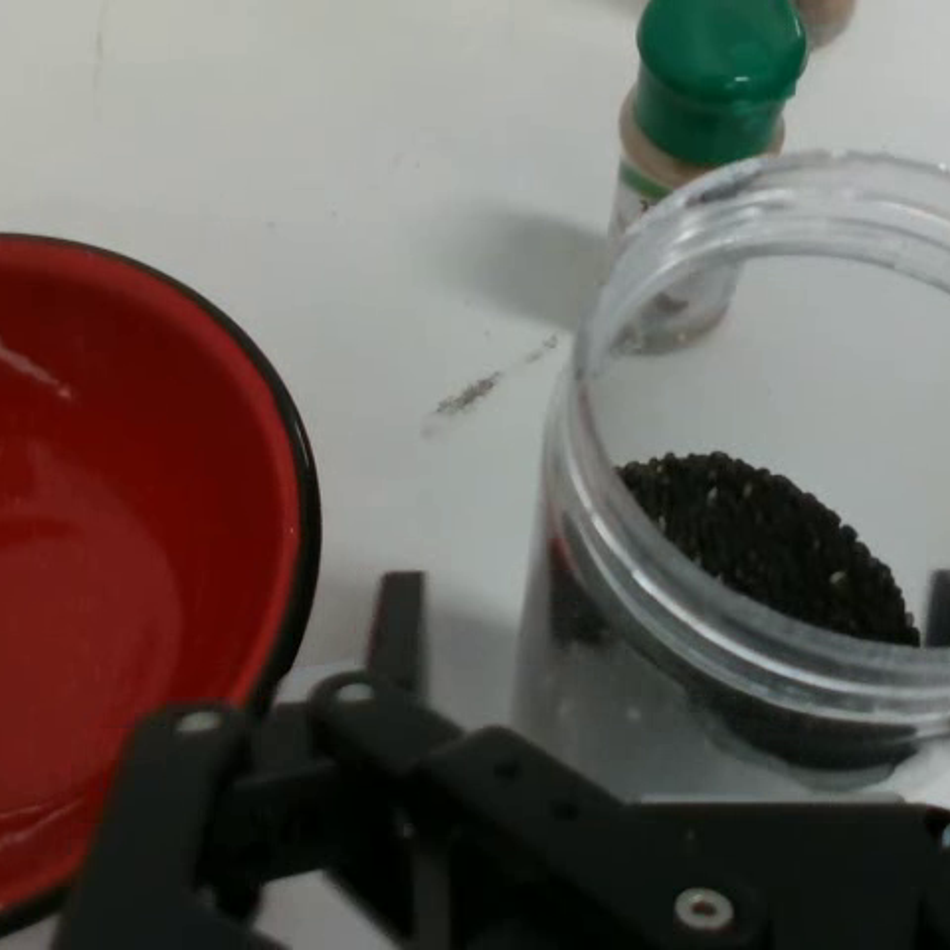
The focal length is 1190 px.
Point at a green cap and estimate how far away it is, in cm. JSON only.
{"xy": [723, 60], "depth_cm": 24.8}
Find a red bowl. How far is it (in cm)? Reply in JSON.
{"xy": [84, 503], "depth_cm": 30.0}
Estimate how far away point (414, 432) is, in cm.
32.4
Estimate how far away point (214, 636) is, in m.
0.28
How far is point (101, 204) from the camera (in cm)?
35.8
